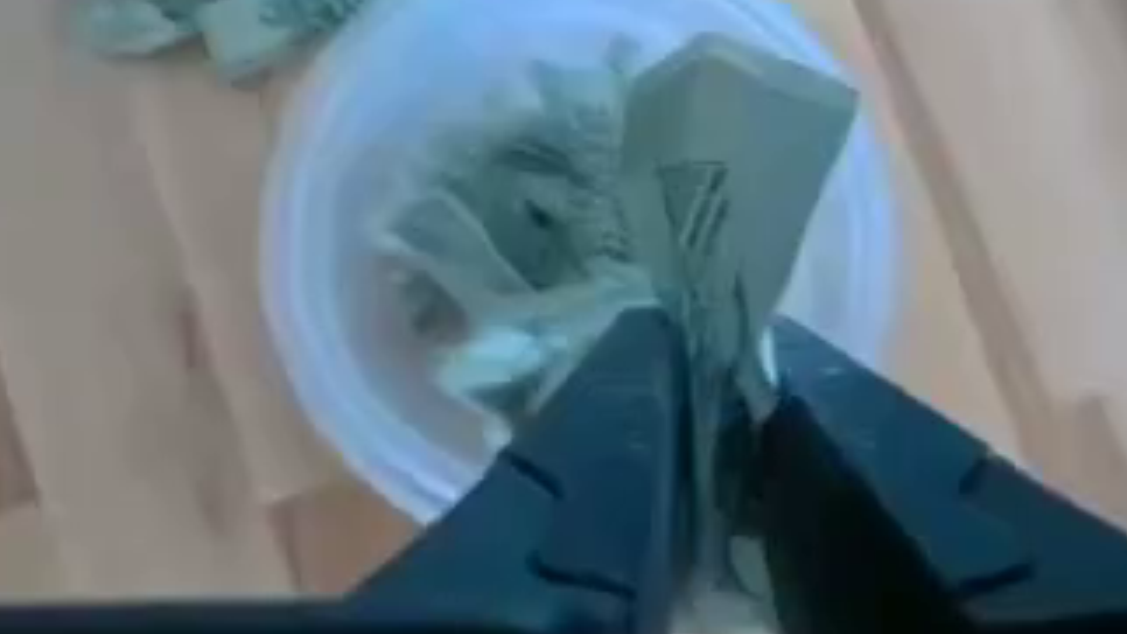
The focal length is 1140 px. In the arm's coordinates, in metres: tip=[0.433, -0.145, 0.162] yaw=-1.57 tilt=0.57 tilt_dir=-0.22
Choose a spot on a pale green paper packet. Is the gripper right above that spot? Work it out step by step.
Pale green paper packet: at (722, 166)
Spot straight below the gripper: (561, 373)
Gap right in the image ~ -0.003 m
Gap up in the image ~ 0.016 m
Image right, in the arm's axes = (cos(yaw), sin(yaw)) = (cos(-1.57), sin(-1.57)) = (0.001, -1.000)
Image up, in the arm's axes = (-sin(yaw), cos(yaw)) = (1.000, 0.001)
Move = gap right * image right + gap up * image up = -0.003 * (0.001, -1.000) + 0.016 * (1.000, 0.001) = (0.016, 0.003) m
New position = tip + move = (0.433, -0.145) + (0.016, 0.003) = (0.449, -0.142) m
Distance to move = sqrt(0.016**2 + 0.003**2) = 0.016 m
Lined up (within 0.02 m)? 0.016 < 0.02, so yes
